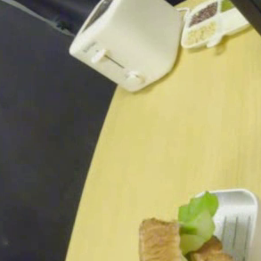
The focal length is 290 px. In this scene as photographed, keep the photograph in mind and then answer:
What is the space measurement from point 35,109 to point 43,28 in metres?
0.283

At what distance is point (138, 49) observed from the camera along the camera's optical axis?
17.32 inches

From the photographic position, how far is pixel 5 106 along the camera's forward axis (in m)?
0.823

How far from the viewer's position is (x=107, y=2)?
48.8 cm

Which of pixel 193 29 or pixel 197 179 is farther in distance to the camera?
pixel 193 29

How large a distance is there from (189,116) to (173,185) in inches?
4.63

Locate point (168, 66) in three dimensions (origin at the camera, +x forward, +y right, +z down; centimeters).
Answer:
(47.8, 6.0, -12.5)

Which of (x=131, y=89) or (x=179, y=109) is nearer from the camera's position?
(x=179, y=109)

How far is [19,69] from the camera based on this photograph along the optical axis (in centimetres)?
81.4

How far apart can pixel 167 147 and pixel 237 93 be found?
130 mm

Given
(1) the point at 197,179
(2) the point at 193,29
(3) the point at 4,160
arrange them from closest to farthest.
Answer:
1. (1) the point at 197,179
2. (2) the point at 193,29
3. (3) the point at 4,160

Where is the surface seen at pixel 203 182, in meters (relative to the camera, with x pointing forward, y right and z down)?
(0.323, 0.084, 0.067)

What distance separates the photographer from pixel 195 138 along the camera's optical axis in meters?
0.375

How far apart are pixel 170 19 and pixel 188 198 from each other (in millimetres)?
364

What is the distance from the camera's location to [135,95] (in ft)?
1.890

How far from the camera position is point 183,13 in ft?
1.801

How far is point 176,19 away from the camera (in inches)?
19.97
